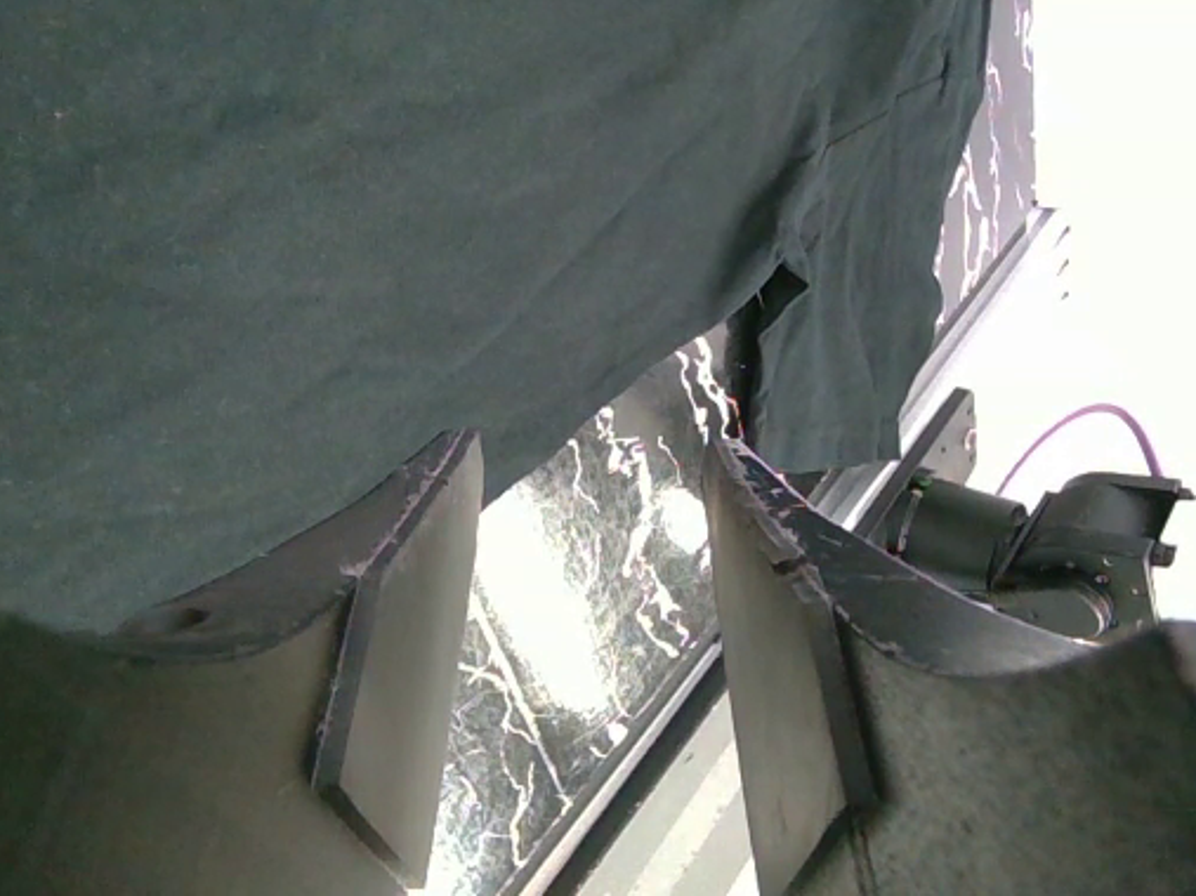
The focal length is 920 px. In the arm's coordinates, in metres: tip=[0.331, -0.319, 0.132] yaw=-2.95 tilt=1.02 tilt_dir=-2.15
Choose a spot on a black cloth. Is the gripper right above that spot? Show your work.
Black cloth: pixel (312, 116)
Going straight down, the gripper lands at: (238, 350)
Offset right in the image ≈ 0.022 m
Offset up in the image ≈ 0.056 m
Image right, in the arm's axes = (cos(yaw), sin(yaw)) = (cos(-2.95), sin(-2.95)) = (-0.982, -0.190)
Image up, in the arm's axes = (-sin(yaw), cos(yaw)) = (0.190, -0.982)
Move = offset right * image right + offset up * image up = 0.022 * (-0.982, -0.190) + 0.056 * (0.190, -0.982) = (-0.011, -0.059) m
Target = tip + move = (0.331, -0.319) + (-0.011, -0.059) = (0.320, -0.378) m
Length of the move = sqrt((-0.011)^2 + (-0.059)^2) = 0.060 m
Lined up (within 0.02 m)? 0.060 >= 0.02, so no
